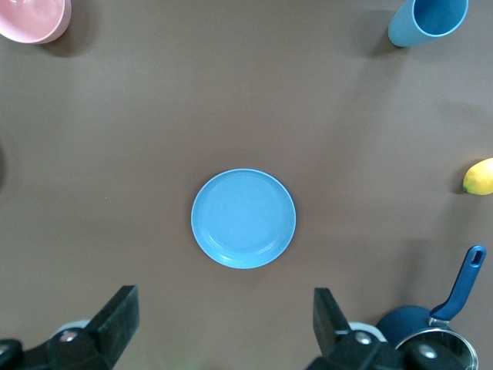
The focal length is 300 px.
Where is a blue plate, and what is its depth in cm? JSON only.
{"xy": [243, 213], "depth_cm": 58.3}
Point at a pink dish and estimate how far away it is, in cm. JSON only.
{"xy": [28, 21], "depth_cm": 51.7}
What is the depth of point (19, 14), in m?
0.515
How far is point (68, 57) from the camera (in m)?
0.534
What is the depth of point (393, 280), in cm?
61.3
